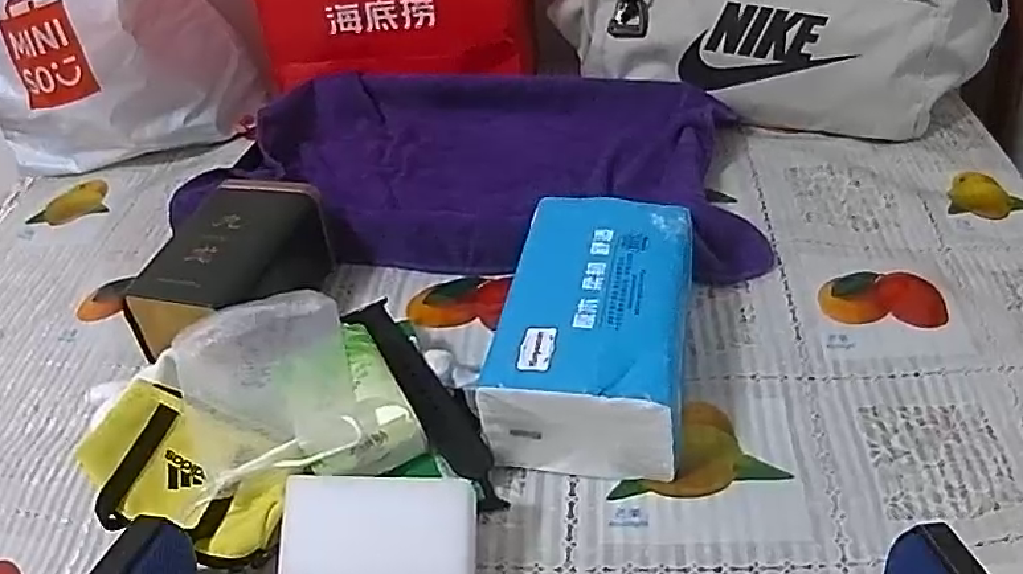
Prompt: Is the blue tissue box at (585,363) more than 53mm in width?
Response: yes

